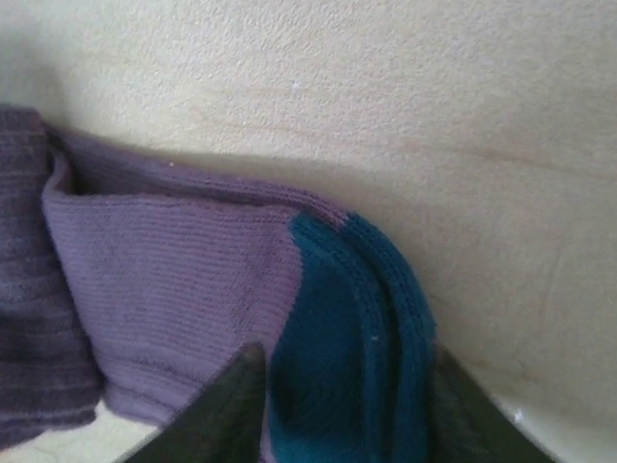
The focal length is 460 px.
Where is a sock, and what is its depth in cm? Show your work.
Location: (36, 376)
Edge pixels: (37, 116), (37, 435)
Apparent span = 435 - 116 = 319 px
True span ≈ 8.8 cm
Distance = focal length · true span / apparent span = 460 · 8.8 / 319 = 12.7 cm
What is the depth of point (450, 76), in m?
0.09
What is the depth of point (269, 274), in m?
0.10
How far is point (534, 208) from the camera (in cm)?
8.5
